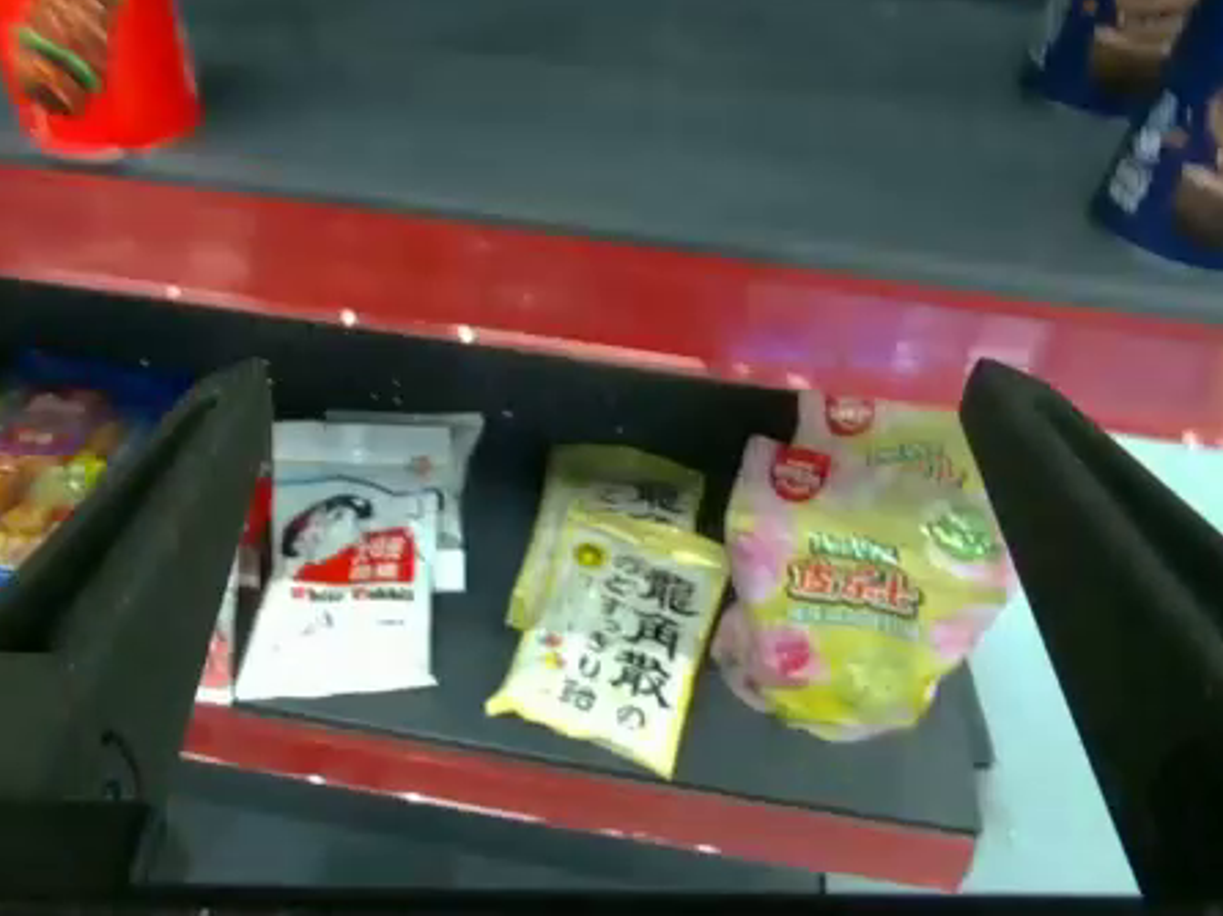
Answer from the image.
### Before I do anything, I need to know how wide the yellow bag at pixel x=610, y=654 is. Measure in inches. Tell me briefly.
About 4.7 inches, judging by the image.

